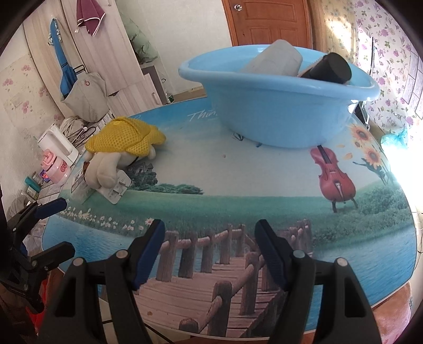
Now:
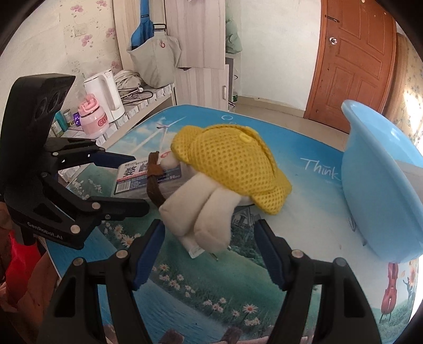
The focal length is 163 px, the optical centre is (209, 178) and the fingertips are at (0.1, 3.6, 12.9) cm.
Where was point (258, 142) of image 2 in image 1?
[125, 121]
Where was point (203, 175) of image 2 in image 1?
[100, 152]
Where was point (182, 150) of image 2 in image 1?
[89, 147]
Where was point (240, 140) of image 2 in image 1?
[113, 125]
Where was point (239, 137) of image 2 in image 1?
[113, 124]
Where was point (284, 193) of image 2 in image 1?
[148, 140]
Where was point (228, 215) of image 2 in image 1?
[110, 163]
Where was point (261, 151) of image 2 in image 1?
[126, 124]
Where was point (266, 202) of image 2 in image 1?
[134, 149]
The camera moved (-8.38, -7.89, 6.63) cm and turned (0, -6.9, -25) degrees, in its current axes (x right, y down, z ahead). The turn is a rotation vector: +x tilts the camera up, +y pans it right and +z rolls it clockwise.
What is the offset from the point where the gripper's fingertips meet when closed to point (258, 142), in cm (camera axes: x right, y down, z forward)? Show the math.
Match in image 1: (125, 121)
Lens distortion: too large to triangulate
Estimated depth ≈ 11.9 cm
Right of the camera = (x - centre x) · depth / focal length = (258 - 209) · 11.9 / 163 = 3.6 cm
Down from the camera = (y - centre y) · depth / focal length = (142 - 178) · 11.9 / 163 = -2.6 cm
From the fingertips = (right, down, depth) - fingertips = (3.6, -2.6, 11.9) - (0.1, 3.6, 12.9) = (3.5, -6.2, -1.0) cm
Between the fingers? no
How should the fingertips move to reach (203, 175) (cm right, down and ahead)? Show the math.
Match in image 1: (100, 152)
Lens distortion: too large to triangulate
Estimated depth ≈ 11.1 cm
Right of the camera = (x - centre x) · depth / focal length = (203 - 209) · 11.1 / 163 = -0.4 cm
Down from the camera = (y - centre y) · depth / focal length = (175 - 178) · 11.1 / 163 = -0.2 cm
From the fingertips = (right, down, depth) - fingertips = (-0.4, -0.2, 11.1) - (0.1, 3.6, 12.9) = (-0.5, -3.8, -1.8) cm
Between the fingers? no
